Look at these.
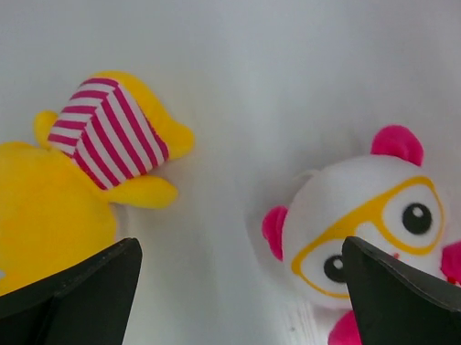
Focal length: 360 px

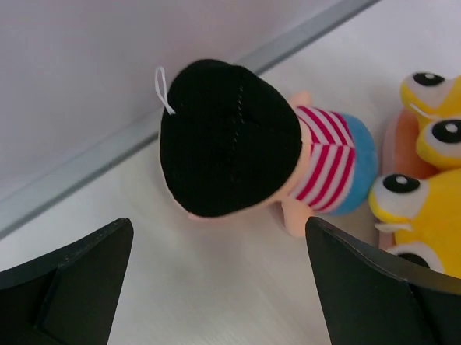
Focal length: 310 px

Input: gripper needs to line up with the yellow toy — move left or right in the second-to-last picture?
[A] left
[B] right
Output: A
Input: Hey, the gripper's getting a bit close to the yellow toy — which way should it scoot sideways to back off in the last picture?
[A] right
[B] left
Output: B
